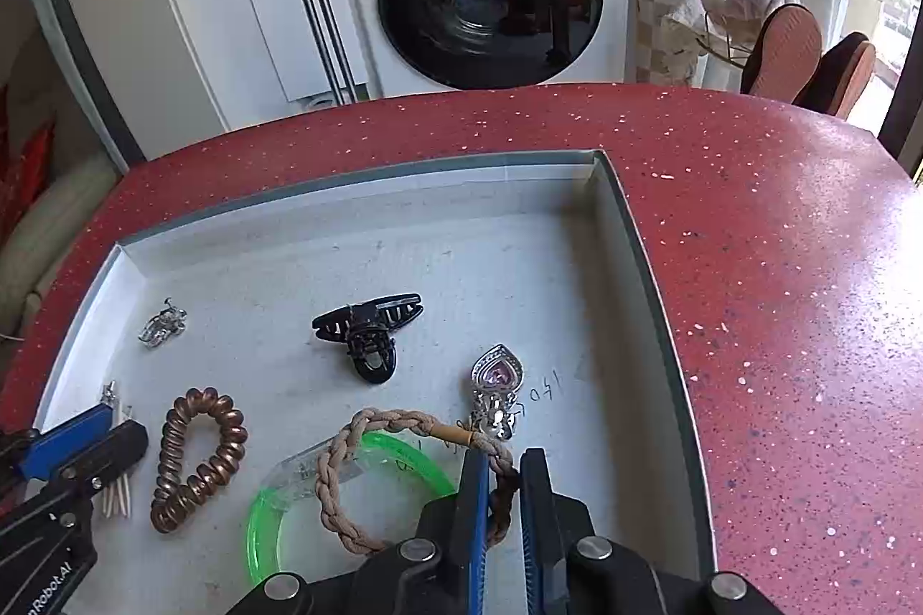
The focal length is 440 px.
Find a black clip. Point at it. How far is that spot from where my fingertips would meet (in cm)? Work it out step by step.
Where the fingertips would meet: pixel (503, 474), depth: about 12.9 cm
Black clip: pixel (365, 324), depth: about 15.4 cm
Ahead = object depth - fingertip depth = 15.4 - 12.9 = 2.5 cm
Right of the fingertips: about -4.9 cm
Down from the fingertips: about -4.7 cm
Straight-line distance = sqrt(ahead^2 + right^2 + down^2) = sqrt(2.5^2 + (-4.9)^2 + (-4.7)^2) = 7.2 cm
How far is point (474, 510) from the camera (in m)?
0.09
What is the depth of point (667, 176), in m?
0.22
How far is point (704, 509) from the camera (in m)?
0.10
